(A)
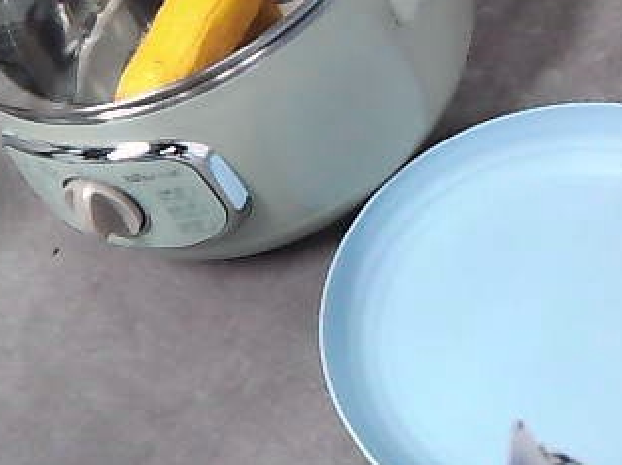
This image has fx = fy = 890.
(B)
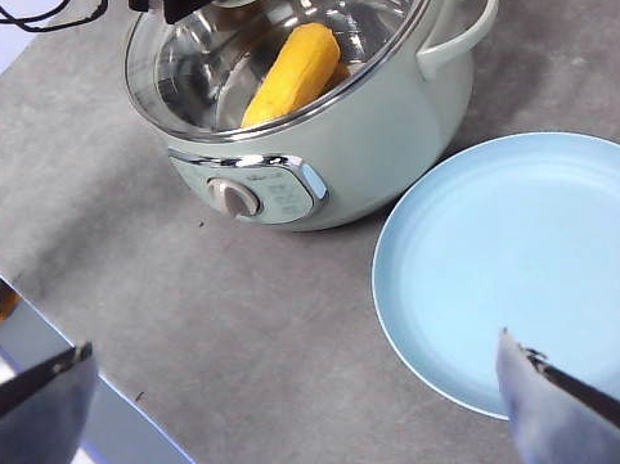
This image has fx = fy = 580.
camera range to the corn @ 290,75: 449 mm
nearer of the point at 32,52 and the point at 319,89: the point at 319,89
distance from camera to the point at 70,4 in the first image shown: 492 mm
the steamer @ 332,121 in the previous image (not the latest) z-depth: 388 mm
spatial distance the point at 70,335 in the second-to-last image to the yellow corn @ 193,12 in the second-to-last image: 183 mm
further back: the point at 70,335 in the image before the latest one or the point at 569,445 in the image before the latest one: the point at 70,335 in the image before the latest one
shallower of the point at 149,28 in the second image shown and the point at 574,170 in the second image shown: the point at 574,170 in the second image shown
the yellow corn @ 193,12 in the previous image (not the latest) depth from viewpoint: 449 mm
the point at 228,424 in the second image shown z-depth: 417 mm
